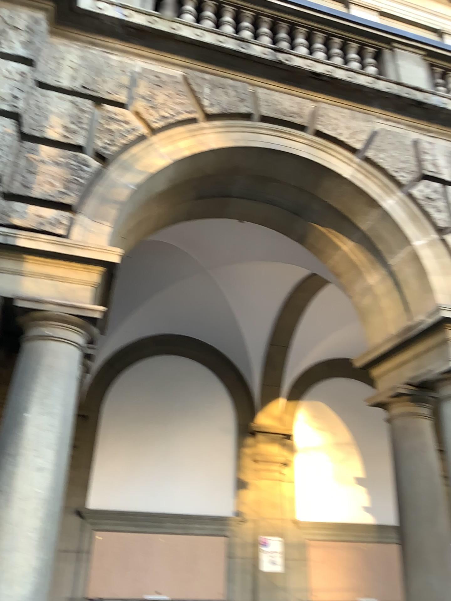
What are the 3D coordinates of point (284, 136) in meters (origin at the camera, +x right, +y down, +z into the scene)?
(0.51, -1.34, 4.23)

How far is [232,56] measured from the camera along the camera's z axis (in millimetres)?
4379

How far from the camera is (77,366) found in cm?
304

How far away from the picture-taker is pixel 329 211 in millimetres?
4645

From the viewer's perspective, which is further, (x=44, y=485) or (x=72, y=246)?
(x=72, y=246)

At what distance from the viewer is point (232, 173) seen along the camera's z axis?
439 centimetres

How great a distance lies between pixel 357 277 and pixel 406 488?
1.93 meters

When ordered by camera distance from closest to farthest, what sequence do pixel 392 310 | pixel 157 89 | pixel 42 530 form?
pixel 42 530 < pixel 157 89 < pixel 392 310

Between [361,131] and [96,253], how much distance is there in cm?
264

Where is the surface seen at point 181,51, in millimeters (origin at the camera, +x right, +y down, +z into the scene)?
(-372, -2068, 4246)

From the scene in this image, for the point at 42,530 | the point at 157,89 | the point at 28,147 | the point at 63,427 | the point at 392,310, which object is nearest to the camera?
the point at 42,530

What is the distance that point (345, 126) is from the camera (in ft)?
14.4

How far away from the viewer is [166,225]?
15.6ft

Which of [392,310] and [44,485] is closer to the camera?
[44,485]

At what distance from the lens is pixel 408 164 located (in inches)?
172

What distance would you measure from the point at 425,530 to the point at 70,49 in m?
4.61

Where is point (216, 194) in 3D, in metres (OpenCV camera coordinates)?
(-0.08, -0.93, 4.66)

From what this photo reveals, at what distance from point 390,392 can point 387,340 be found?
0.45 meters

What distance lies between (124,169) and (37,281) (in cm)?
109

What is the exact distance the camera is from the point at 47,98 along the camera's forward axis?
358 cm

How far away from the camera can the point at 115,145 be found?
12.1 feet

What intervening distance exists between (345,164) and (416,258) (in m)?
1.00

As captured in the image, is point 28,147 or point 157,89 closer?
point 28,147
